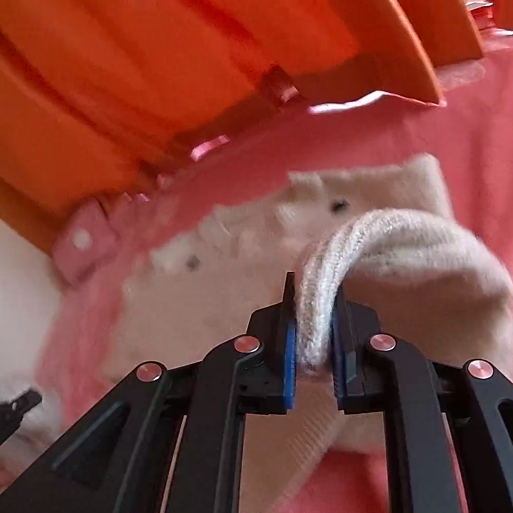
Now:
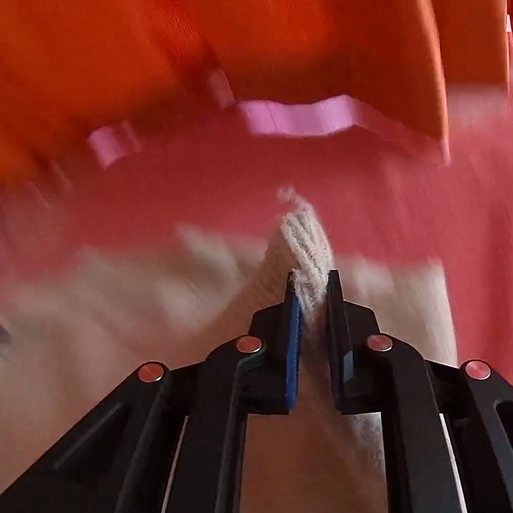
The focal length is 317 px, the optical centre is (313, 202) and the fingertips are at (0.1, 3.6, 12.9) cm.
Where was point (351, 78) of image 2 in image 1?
[377, 72]
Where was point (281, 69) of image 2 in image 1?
[330, 72]
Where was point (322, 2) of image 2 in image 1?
[347, 24]
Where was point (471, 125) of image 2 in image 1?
[459, 82]
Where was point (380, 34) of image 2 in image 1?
[385, 38]
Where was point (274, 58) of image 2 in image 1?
[325, 66]
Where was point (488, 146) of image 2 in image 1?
[470, 94]
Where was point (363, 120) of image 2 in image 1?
[387, 91]
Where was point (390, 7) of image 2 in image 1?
[384, 19]
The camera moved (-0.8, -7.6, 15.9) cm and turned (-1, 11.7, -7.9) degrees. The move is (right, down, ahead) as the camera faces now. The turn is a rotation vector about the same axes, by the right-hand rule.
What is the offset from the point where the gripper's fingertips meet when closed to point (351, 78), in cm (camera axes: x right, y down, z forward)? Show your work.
In image 1: (377, 72)
Lens distortion: too large to triangulate
Depth ~ 29.9 cm
Right of the camera ~ 3.8 cm
Down from the camera ~ -12.5 cm
From the fingertips = (right, down, depth) - fingertips = (3.8, -12.5, 29.9) - (0.1, 3.6, 12.9) = (3.7, -16.1, 17.0) cm
If I closed now, would that point be between the fingertips? no
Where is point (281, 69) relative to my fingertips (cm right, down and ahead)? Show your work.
In image 1: (330, 72)
Lens distortion: small
Corrected for the turn = (330, 72) rotated by (1, -11.7, 7.9) degrees = (283, 64)
Shift in y = 64 - 69 = -5 px, too small to triangulate
Depth ~ 31.2 cm
Right of the camera ~ -3.3 cm
Down from the camera ~ -14.0 cm
From the fingertips = (right, down, depth) - fingertips = (-3.3, -14.0, 31.2) - (0.1, 3.6, 12.9) = (-3.4, -17.6, 18.3) cm
If I closed now, would that point be between the fingertips? no
